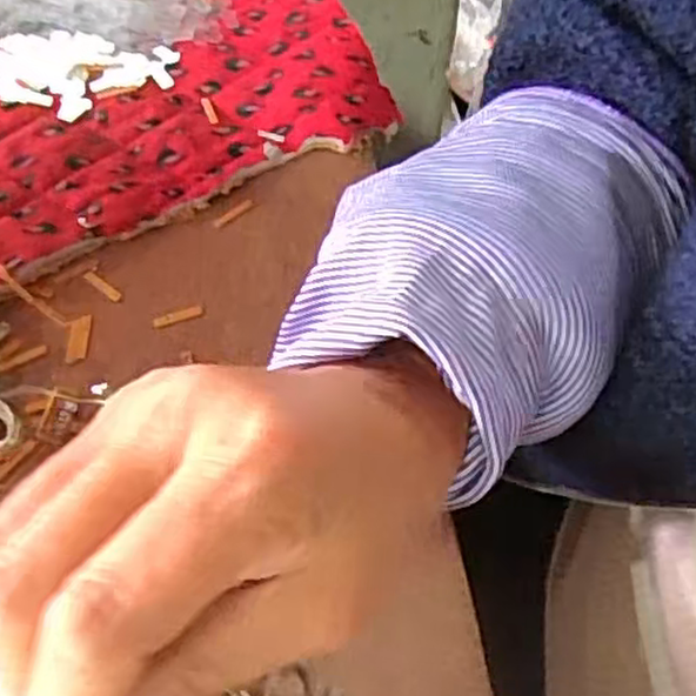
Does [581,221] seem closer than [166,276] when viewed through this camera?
Yes

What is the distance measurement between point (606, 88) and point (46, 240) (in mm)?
253

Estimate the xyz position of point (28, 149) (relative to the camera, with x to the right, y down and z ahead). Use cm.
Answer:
(-16.1, -10.0, 42.2)

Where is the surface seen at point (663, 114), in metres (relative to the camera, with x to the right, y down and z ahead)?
(0.107, -0.080, 0.287)

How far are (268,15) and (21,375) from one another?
0.259 meters

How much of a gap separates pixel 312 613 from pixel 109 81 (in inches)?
13.75

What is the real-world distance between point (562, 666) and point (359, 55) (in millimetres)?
353

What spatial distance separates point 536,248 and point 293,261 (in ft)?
0.556

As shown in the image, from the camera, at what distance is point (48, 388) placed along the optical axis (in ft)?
1.172

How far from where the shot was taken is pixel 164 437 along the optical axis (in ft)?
0.582

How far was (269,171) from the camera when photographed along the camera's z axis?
1.389 ft

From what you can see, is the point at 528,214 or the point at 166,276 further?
the point at 166,276

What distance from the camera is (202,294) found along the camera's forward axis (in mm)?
387

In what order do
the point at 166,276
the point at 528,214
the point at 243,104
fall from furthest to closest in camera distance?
1. the point at 243,104
2. the point at 166,276
3. the point at 528,214

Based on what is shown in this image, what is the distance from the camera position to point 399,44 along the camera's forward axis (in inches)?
25.57

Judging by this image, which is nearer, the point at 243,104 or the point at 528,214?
the point at 528,214

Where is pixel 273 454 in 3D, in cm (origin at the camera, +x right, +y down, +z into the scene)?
(-1.5, 2.1, 17.2)

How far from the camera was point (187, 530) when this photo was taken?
0.162 meters

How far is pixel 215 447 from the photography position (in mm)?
173

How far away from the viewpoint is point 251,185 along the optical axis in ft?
1.374

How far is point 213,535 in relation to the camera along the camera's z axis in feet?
0.533

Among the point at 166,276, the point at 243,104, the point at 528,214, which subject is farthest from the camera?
the point at 243,104
